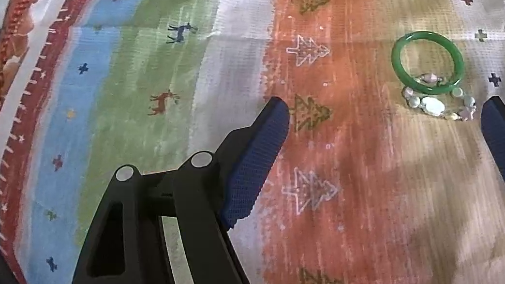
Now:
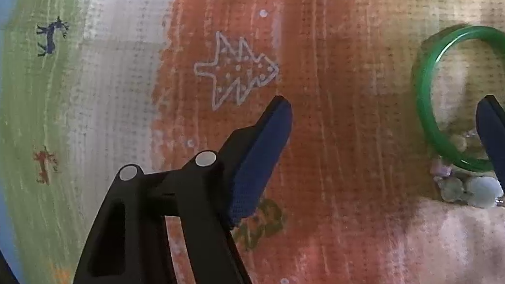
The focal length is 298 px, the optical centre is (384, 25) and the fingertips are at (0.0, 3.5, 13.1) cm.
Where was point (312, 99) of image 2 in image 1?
[346, 62]
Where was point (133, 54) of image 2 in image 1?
[249, 43]
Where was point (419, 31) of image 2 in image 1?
[394, 35]
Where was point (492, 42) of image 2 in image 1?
[432, 40]
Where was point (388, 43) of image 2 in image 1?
[380, 40]
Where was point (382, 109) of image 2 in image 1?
[378, 66]
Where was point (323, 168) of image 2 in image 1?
[351, 91]
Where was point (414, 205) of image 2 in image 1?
[395, 108]
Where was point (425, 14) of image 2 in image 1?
[397, 27]
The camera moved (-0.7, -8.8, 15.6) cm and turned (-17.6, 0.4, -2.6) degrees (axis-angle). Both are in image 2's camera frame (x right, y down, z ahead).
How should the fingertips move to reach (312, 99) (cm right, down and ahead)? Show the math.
Same point in image 1: (346, 62)
Lens distortion: small
Without the rotation = (346, 62) rotated by (17.6, -0.4, 2.6) degrees = (344, -32)
Parallax in y = -32 - 99 = -131 px
Pixels from centre = -32 - 25 = -57 px
Depth = (focal length * move down - pixels from centre * move ahead) / parallax = (298 * (-8.8) - (-57) * 15.6) / (-131) = (-2622.4 - (-889.2)) / (-131) = -1733.2 / (-131) = 13.2 cm
Right of the camera ≈ -3.3 cm
Down from the camera ≈ 3.4 cm
Offset = (right, down, depth) - fingertips = (-3.3, 3.4, 13.2) - (0.0, 3.5, 13.1) = (-3.3, -0.1, 0.1) cm
Between the fingers? maybe
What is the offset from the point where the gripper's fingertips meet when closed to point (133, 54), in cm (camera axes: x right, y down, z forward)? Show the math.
Same point in image 1: (249, 43)
Lens distortion: too large to triangulate
Estimated depth ≈ 11.1 cm
Right of the camera ≈ -12.8 cm
Down from the camera ≈ 1.5 cm
Offset = (right, down, depth) - fingertips = (-12.8, 1.5, 11.1) - (0.0, 3.5, 13.1) = (-12.8, -2.0, -2.0) cm
Between the fingers? no
